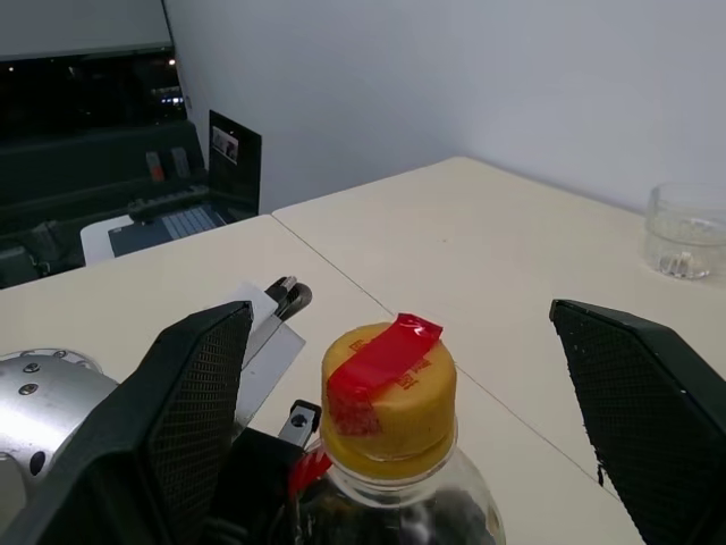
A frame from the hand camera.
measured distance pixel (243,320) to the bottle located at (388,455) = 4.0 centimeters
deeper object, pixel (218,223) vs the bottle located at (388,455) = Pixel (218,223)
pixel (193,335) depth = 7.6 centimeters
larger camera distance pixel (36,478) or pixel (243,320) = Pixel (36,478)
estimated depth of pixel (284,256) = 58.4 centimeters
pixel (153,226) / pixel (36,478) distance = 92.3 centimeters
